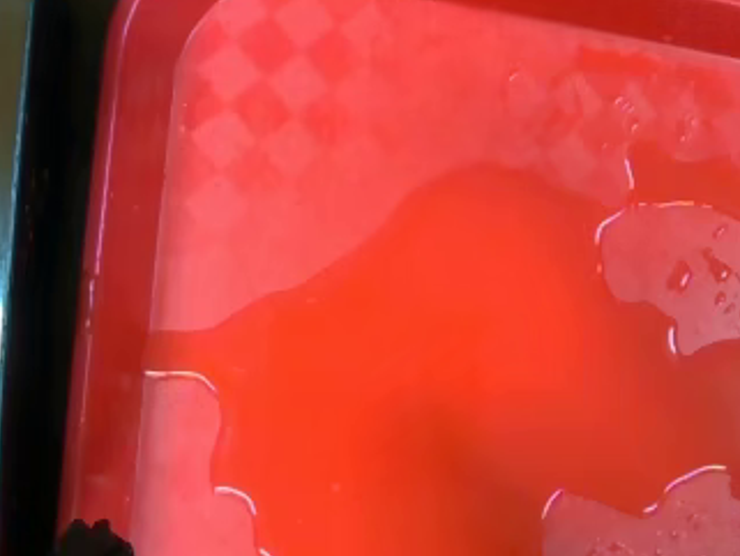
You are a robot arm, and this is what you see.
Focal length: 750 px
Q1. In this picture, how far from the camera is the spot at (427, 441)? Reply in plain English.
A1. About 0.210 meters from the camera.

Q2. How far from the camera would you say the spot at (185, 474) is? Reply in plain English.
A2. Roughly 0.207 meters.

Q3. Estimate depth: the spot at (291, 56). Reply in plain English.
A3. That's 0.212 meters.

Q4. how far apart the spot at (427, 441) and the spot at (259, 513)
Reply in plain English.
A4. Looks like 0.049 meters.

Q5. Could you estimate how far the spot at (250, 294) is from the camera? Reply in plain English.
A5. I'd say 0.209 meters.

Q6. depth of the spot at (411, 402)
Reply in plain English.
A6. 0.211 meters or so.

